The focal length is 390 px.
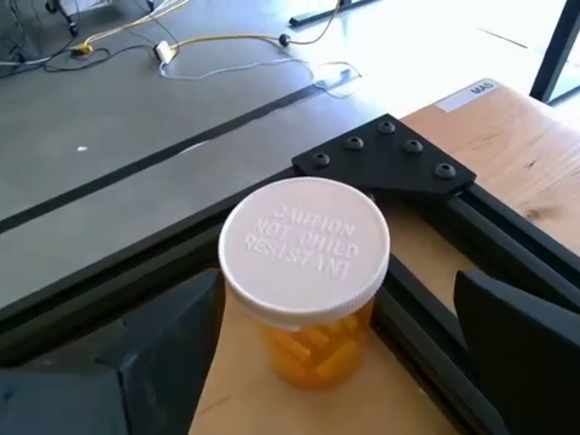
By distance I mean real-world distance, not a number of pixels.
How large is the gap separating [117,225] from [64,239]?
0.16m

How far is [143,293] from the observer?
0.538ft

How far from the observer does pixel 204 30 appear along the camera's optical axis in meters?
2.20

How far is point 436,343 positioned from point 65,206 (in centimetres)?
144.8

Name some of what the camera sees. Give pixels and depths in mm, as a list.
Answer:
- bigger orange bottle (305, 284): 91 mm

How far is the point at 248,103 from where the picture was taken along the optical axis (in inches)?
65.23

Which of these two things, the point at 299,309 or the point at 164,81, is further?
the point at 164,81

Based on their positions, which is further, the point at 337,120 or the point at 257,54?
the point at 257,54

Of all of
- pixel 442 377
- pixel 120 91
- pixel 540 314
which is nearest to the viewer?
pixel 540 314

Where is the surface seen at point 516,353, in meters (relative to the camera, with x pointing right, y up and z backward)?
(0.050, -0.030, -0.083)

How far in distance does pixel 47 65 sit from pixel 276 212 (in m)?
2.48

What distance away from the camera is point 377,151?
0.19 metres

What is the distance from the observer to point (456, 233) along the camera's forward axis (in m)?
0.17

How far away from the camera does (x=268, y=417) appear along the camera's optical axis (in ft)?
0.45

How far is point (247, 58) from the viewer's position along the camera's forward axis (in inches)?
76.07

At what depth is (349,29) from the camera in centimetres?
212.2

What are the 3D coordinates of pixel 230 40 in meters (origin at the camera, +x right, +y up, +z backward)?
(-0.316, 0.946, -2.082)

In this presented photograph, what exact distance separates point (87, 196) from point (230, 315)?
136.7 centimetres
